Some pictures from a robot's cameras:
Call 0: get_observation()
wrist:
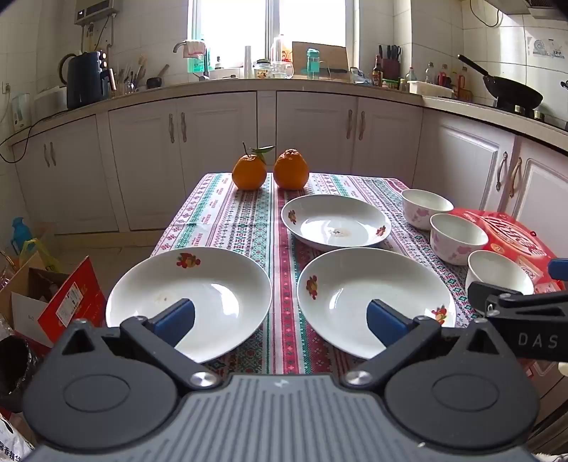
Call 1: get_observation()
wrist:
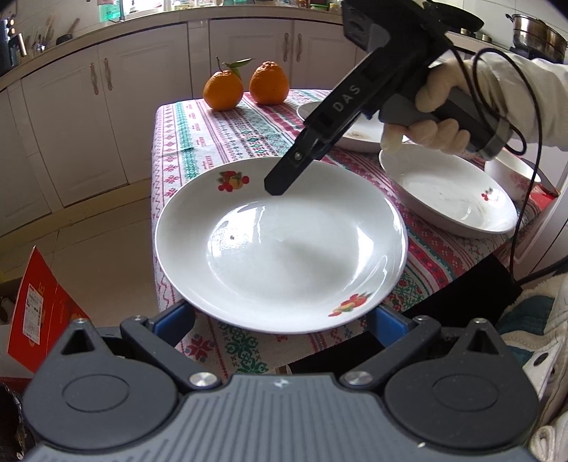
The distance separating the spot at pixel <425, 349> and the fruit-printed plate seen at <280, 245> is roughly 5 in.
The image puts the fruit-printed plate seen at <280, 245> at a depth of 8 in.
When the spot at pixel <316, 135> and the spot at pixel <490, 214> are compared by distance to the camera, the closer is the spot at pixel <316, 135>.
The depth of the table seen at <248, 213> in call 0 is 20 in.
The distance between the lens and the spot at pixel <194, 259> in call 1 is 7 in.
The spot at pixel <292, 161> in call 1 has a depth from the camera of 7 in.
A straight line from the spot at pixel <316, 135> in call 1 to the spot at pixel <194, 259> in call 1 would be 4 in long.
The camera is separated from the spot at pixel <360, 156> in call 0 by 49 in.
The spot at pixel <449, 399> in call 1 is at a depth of 2 in.
